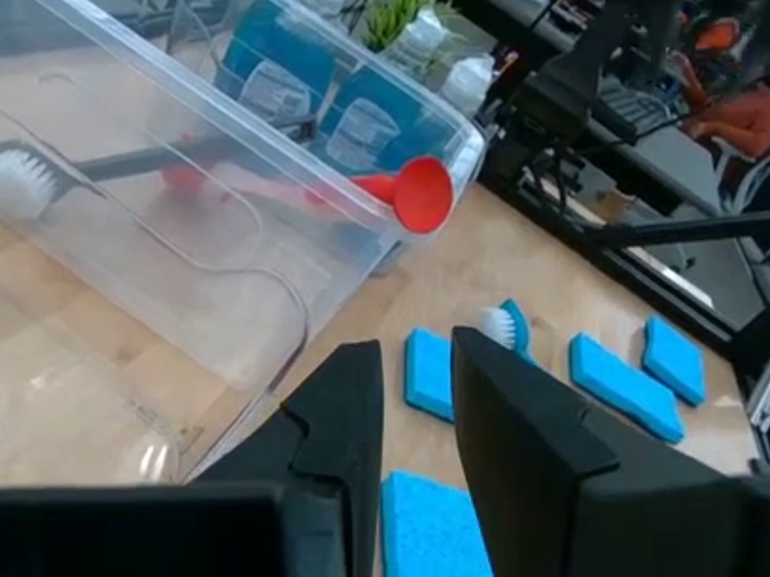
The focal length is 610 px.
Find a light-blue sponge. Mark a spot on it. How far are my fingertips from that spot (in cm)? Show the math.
Where the fingertips would meet: at (409, 350), depth ≈ 11.0 cm
Light-blue sponge: at (606, 377), depth ≈ 51.5 cm
Forward = object depth - fingertip depth = 51.5 - 11.0 = 40.5 cm
Right of the fingertips ≈ 20.4 cm
Down from the fingertips ≈ 9.4 cm
Straight-line distance = sqrt(forward^2 + right^2 + down^2) = sqrt(40.5^2 + 20.4^2 + 9.4^2) = 46.3 cm
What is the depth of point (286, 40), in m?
0.429
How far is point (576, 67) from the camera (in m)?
0.696
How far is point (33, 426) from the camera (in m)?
0.263
